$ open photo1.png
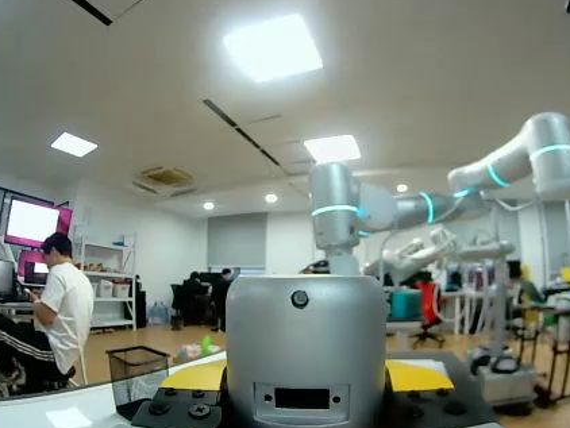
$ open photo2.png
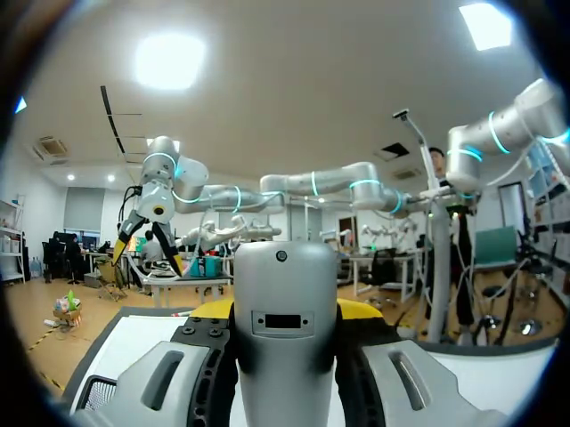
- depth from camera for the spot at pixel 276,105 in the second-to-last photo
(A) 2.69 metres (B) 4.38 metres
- A
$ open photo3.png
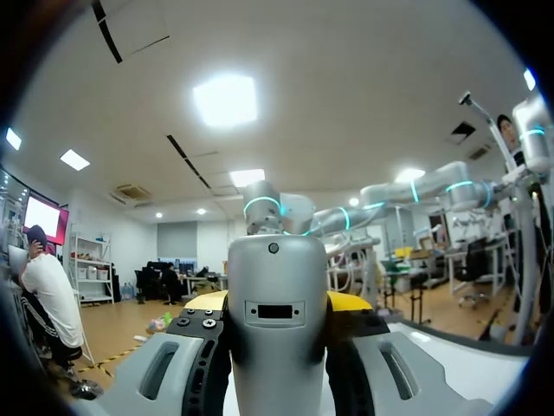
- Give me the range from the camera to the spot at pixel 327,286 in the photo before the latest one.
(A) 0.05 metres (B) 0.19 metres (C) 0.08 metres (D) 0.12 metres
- C
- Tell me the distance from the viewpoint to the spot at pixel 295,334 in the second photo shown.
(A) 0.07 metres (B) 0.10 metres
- A
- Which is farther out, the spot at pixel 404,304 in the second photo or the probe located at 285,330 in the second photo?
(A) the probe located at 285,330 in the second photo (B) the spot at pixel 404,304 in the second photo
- B
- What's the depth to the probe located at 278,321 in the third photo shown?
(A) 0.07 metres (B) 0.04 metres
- A
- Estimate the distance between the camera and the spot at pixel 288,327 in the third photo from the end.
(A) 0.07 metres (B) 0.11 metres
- A
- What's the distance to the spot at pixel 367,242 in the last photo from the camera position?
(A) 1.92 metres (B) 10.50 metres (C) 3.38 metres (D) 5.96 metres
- A
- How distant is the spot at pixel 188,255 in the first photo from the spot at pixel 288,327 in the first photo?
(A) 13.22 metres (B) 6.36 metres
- B
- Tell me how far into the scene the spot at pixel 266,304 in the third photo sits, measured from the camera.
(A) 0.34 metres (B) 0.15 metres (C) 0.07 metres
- C
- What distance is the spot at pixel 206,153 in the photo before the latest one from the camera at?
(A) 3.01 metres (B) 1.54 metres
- A
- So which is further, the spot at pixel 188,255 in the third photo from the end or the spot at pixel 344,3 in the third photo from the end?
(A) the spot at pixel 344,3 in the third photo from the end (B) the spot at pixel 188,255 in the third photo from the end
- B
